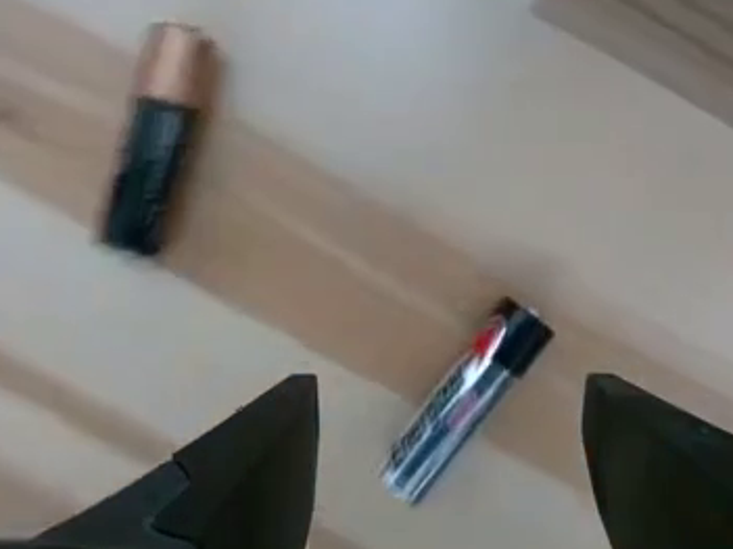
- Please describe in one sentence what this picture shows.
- The picture shows two cylindrical batteries lying apart on a light wooden surface, with the black fingers of a gripper visible at the lower edge.
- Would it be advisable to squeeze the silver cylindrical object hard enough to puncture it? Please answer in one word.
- No.
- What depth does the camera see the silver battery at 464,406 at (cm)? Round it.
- The camera is separated from the silver battery at 464,406 by 14cm.
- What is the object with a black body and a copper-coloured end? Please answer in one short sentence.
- It is a cylindrical battery.
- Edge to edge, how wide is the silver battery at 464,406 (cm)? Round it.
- The real-world width of the silver battery at 464,406 is close to 1cm.
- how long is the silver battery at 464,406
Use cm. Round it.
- In the real world, the longest dimension of the silver battery at 464,406 is about 5cm.
